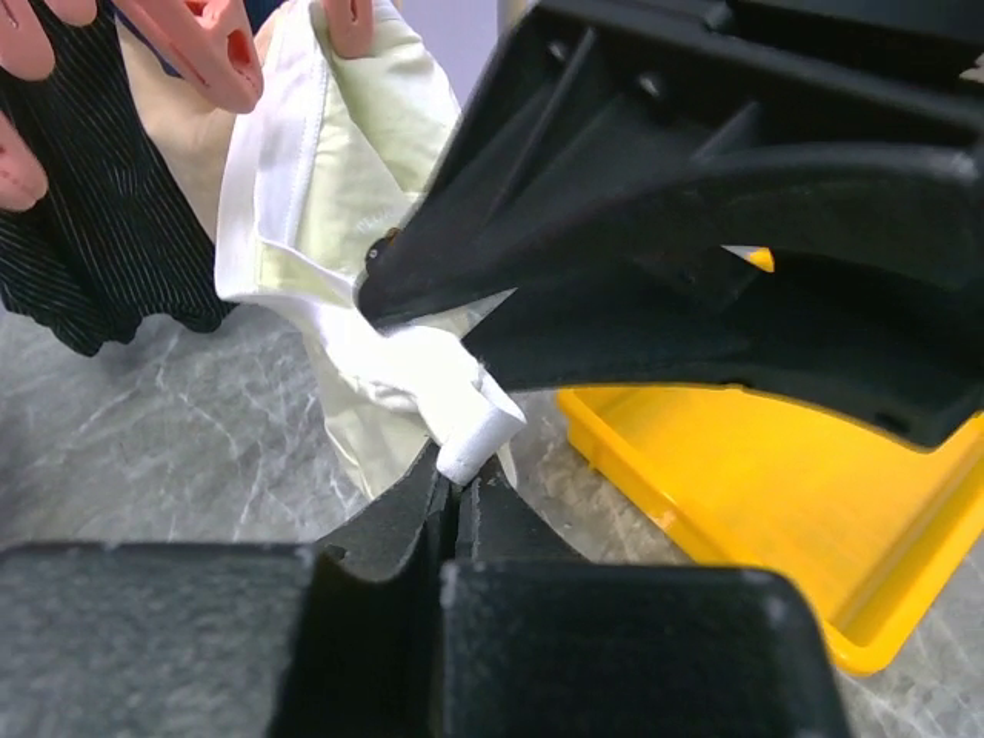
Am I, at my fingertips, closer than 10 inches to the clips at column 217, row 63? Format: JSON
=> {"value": true}
